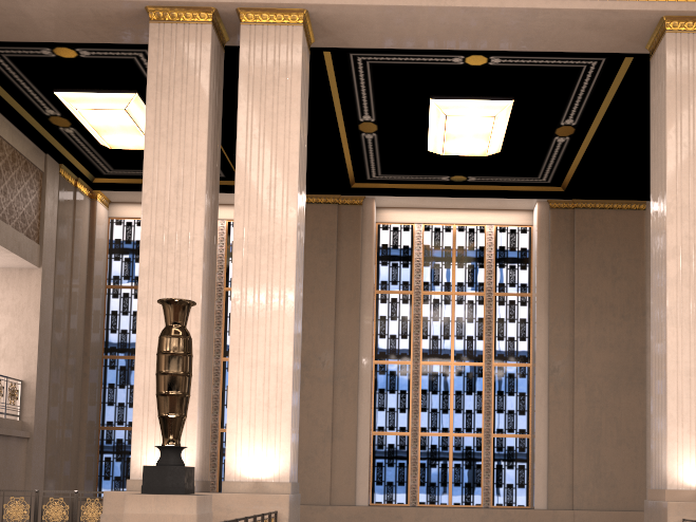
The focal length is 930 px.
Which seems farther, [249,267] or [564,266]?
[564,266]

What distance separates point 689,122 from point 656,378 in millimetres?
2866

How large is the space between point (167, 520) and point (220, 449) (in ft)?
30.0

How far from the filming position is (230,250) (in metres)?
18.1

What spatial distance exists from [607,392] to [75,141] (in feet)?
32.8

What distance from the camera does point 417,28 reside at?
445 inches

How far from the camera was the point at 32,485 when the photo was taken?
1480 cm

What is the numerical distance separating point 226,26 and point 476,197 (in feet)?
23.1

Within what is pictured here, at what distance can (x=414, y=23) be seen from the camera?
11.2 m

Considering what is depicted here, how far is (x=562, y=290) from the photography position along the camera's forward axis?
666 inches

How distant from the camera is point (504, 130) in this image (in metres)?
14.4

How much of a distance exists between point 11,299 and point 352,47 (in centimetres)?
732

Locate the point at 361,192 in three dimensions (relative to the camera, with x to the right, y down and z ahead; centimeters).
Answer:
(26, -121, 1739)

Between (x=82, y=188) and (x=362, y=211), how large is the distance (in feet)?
16.5

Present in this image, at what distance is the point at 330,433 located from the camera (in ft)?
54.3

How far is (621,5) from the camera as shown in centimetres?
1065

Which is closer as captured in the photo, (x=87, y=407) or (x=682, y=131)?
(x=682, y=131)

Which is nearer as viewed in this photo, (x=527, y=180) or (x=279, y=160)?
(x=279, y=160)

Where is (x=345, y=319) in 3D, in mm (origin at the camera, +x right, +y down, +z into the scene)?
(-39, 1067, 17045)

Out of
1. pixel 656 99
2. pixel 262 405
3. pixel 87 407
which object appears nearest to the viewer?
pixel 262 405

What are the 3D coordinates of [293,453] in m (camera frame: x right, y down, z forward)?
(-0.61, 2.11, 10.12)

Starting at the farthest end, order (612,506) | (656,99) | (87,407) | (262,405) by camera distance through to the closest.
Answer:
(87,407), (612,506), (656,99), (262,405)

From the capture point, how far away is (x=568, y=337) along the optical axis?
1669 cm
